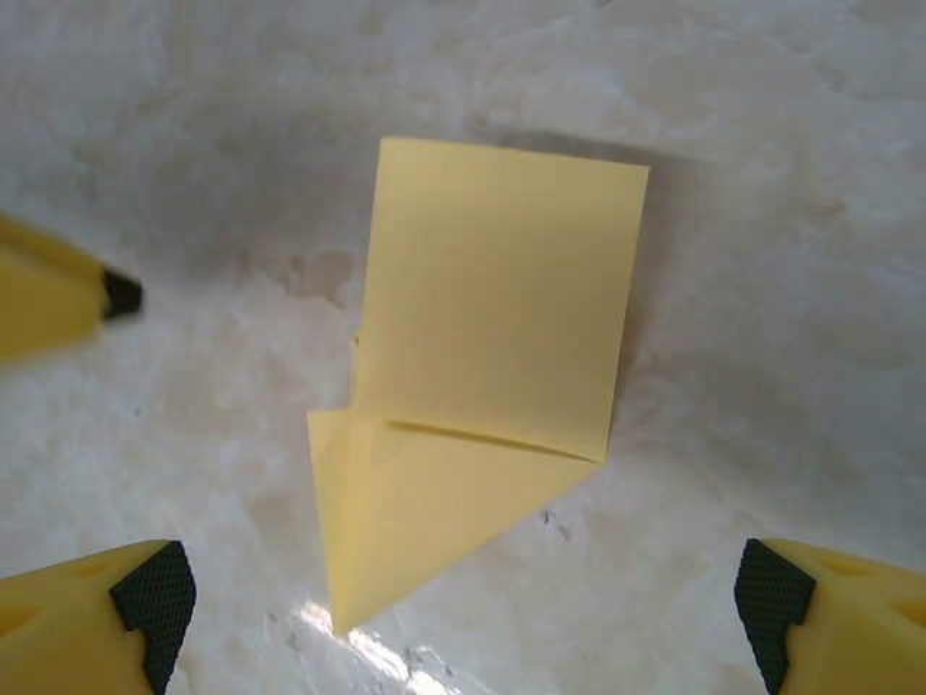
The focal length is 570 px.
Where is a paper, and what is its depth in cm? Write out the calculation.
Location: (486, 354)
Endpoints: (437, 572), (500, 149)
Span in pixels = √((500 − 437)² + (572 − 149)²) = 428 px
Real span ≈ 16.1 cm
Depth = focal length × real span ÷ span in pixels = 570 × 16.1 ÷ 428 = 21.4 cm
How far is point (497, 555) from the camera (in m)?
0.221
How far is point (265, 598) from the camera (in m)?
0.252
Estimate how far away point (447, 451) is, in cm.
21.6
